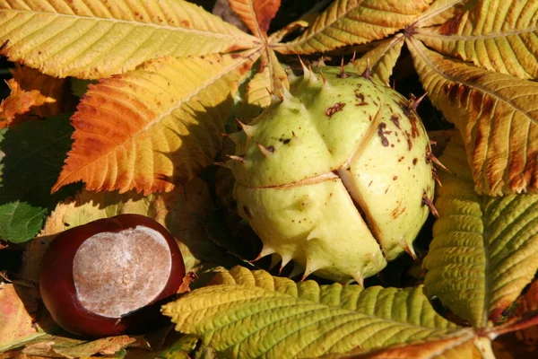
width of the brown chestnut? Somewhere near 3.6 cm.
check: width of the yellow leaf at (154, 124) < 7 cm? Return a boolean. true
I'm about to grab the spiky green husk at (334, 174). How wide is it? 4.9 cm, roughly.
